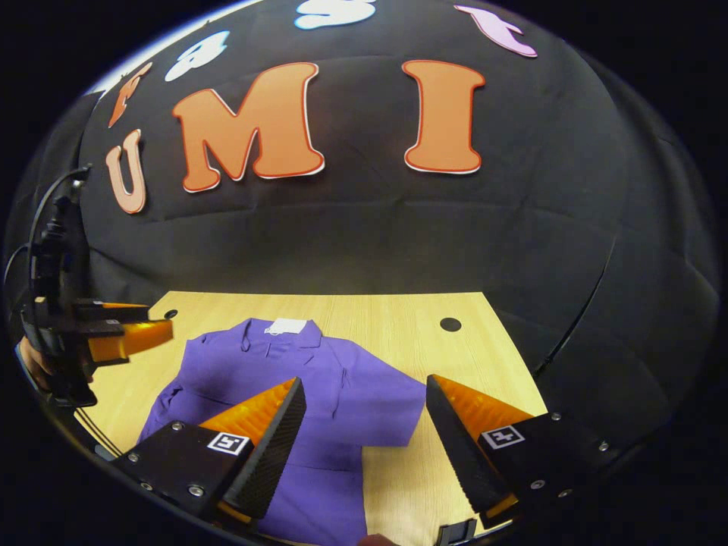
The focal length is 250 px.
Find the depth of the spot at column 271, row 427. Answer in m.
Along the camera's viewing axis, the spot at column 271, row 427 is 0.084 m out.

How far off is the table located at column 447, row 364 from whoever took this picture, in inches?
The table located at column 447, row 364 appears at a camera distance of 17.4 in.

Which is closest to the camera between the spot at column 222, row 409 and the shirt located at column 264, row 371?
Between the spot at column 222, row 409 and the shirt located at column 264, row 371, the one more in the foreground is the spot at column 222, row 409.

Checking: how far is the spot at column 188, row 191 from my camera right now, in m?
In camera coordinates, the spot at column 188, row 191 has a depth of 0.429 m.

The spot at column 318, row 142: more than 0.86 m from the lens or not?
No

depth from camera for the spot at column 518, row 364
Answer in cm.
The camera sees the spot at column 518, row 364 at a depth of 41.0 cm.

